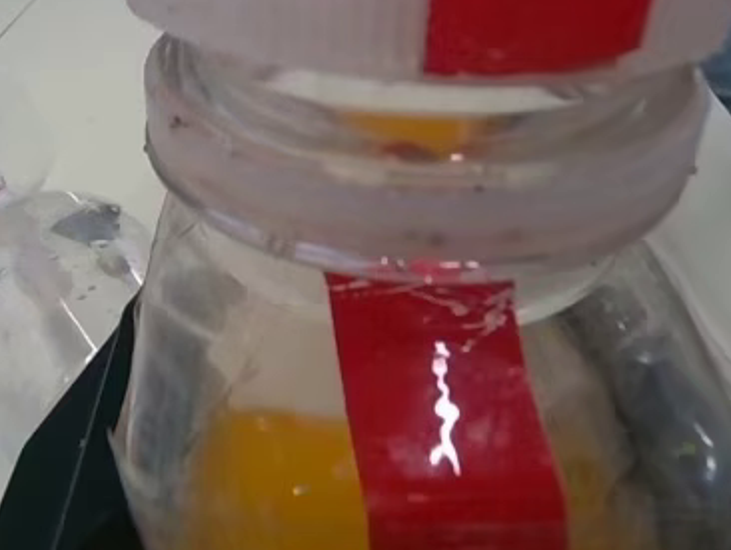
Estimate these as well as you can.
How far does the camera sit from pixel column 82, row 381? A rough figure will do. 71 millimeters
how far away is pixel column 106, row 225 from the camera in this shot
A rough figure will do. 222 millimeters
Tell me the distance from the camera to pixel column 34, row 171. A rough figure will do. 335 millimeters
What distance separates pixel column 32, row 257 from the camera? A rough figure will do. 210 millimeters
